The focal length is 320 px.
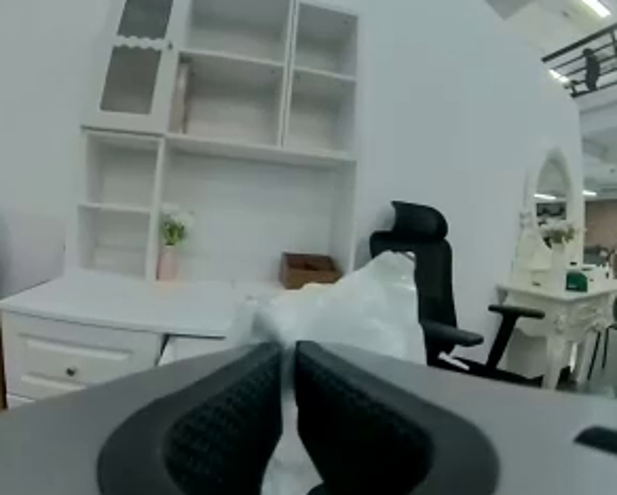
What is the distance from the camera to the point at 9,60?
863mm

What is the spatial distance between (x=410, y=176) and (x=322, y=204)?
0.470 metres

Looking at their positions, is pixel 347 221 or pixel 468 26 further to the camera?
pixel 468 26

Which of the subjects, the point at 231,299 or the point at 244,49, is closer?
the point at 231,299

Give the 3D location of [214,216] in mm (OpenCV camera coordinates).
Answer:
(-371, -117, 1217)

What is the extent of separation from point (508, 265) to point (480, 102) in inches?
37.48

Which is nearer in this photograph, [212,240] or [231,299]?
[231,299]

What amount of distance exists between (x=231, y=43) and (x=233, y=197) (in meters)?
0.671

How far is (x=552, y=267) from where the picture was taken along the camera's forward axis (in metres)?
1.447

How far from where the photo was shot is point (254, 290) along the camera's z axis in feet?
3.604

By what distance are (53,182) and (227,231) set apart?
28.29 inches

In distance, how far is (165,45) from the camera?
2.865 ft

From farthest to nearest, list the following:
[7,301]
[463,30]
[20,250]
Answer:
1. [463,30]
2. [20,250]
3. [7,301]

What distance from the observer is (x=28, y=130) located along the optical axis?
3.078 ft

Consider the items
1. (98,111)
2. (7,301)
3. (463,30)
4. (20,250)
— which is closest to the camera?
(7,301)

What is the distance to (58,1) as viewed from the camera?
88.0 cm

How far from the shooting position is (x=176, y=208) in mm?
1020

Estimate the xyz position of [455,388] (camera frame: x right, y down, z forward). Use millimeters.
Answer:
(40, 39, 81)

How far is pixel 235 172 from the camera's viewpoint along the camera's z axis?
4.016ft

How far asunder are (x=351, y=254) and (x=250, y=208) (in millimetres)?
443

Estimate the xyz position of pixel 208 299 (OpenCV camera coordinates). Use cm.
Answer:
(-29.7, 15.9, 92.9)

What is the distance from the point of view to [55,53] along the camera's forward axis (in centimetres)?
92.3

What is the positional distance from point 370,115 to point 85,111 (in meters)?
1.157
